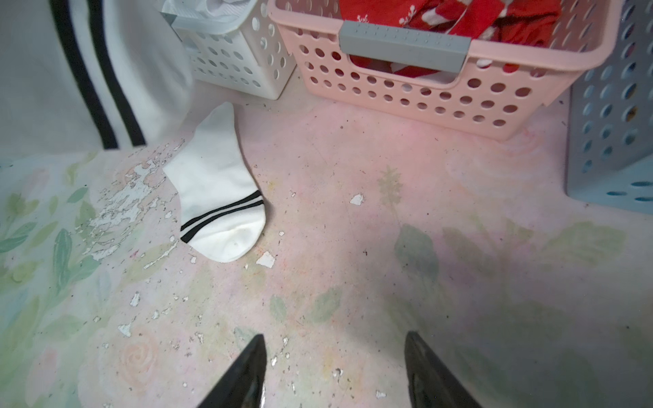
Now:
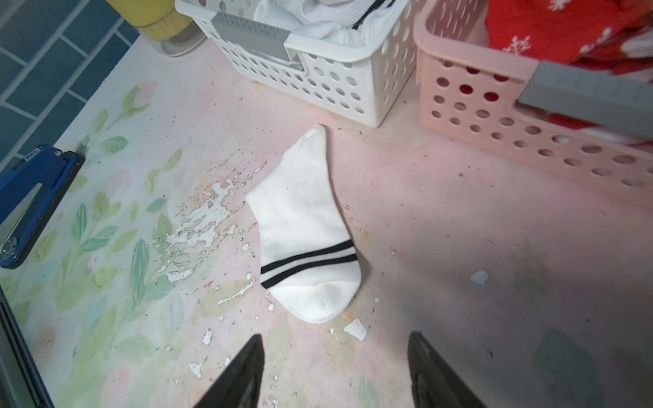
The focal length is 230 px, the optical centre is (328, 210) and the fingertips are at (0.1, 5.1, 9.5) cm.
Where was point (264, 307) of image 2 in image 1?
[187, 261]
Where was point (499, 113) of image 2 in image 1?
[347, 69]
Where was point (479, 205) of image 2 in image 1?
[355, 147]
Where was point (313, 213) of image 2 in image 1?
[225, 174]
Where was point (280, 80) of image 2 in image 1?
[191, 67]
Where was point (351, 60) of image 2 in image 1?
[225, 33]
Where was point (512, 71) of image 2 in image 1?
[330, 29]
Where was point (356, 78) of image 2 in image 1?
[240, 52]
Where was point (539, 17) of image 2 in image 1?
[372, 1]
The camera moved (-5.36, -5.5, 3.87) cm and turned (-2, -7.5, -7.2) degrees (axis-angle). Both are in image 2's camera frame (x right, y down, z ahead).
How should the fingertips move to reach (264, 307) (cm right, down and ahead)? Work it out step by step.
Match in image 1: (187, 261)
Lens distortion: small
With the camera's turn undone = (187, 261) rotated by (2, 7.5, 7.2) degrees = (222, 235)
Shift in y = 235 - 307 = -72 px
Pixels from centre = 235 - 210 = 25 px
Depth = (focal length · move down - pixels from centre · move ahead) / shift = (230 · (-5.5) - 25 · 3.87) / (-72) = (-1265 - 96.75) / (-72) = -1361.75 / (-72) = 18.9 cm
Right of the camera ≈ -5.3 cm
Down from the camera ≈ 7.4 cm
Offset = (right, down, depth) - fingertips = (-5.3, 7.4, 18.9) - (0.1, 5.1, 9.5) = (-5.4, 2.3, 9.4) cm
If I closed now, would that point be between the fingertips? no
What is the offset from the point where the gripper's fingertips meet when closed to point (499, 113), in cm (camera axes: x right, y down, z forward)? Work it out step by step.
Match in image 1: (347, 69)
Lens distortion: small
With the camera's turn undone = (347, 69) rotated by (2, 7.5, 7.2) degrees = (398, 60)
Shift in x = 398 - 499 = -101 px
Pixels from centre = 398 - 328 = 70 px
Depth = (focal length · move right - pixels from centre · move ahead) / shift = (230 · (-5.36) - 70 · 3.87) / (-101) = (-1232.8 - 270.9) / (-101) = -1503.7 / (-101) = 14.9 cm
Right of the camera ≈ 11.1 cm
Down from the camera ≈ -5.9 cm
Offset = (right, down, depth) - fingertips = (11.1, -5.9, 14.9) - (0.1, 5.1, 9.5) = (11.0, -11.0, 5.4) cm
If I closed now, would that point be between the fingertips? no
